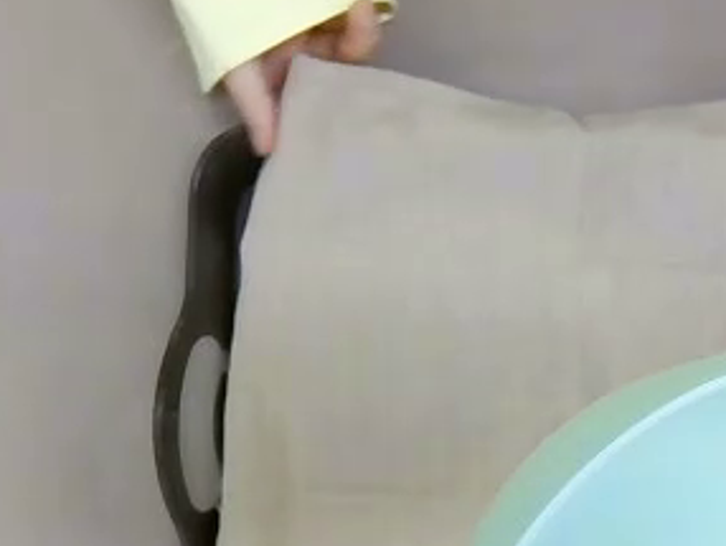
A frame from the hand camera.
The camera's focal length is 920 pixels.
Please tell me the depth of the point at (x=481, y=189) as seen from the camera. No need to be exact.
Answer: around 0.45 meters
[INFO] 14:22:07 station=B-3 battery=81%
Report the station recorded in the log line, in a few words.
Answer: Station B-3
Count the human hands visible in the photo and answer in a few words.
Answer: One hand
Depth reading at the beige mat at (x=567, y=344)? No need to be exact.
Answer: around 0.45 meters
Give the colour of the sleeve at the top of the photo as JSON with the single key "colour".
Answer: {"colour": "pale yellow"}
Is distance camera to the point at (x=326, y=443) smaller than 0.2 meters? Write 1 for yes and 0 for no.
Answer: 0
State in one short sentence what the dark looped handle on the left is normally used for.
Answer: It is used for gripping and lifting the object it is attached to.
